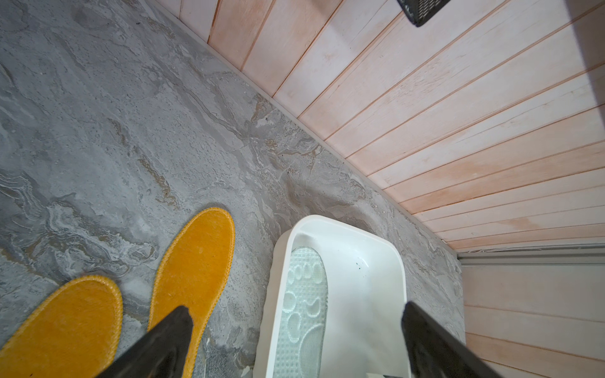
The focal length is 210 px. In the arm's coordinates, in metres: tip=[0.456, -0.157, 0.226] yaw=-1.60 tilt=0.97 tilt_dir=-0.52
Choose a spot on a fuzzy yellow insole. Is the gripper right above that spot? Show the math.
Fuzzy yellow insole: pixel (192, 276)
Where the gripper would land: (201, 289)
Offset right in the picture ≈ -0.012 m
Offset up in the picture ≈ 0.014 m
Picture right, in the arm's axes = (cos(yaw), sin(yaw)) = (cos(-1.60), sin(-1.60)) = (-0.029, -1.000)
Picture up, in the arm's axes = (-sin(yaw), cos(yaw)) = (1.000, -0.029)
Move = offset right × picture right + offset up × picture up = -0.012 × (-0.029, -1.000) + 0.014 × (1.000, -0.029) = (0.014, 0.012) m
Target = tip + move = (0.456, -0.157) + (0.014, 0.012) = (0.470, -0.145) m
Length of the move = √(0.014² + 0.012²) = 0.018 m
Lined up (within 0.02 m)? 0.018 < 0.02, so yes
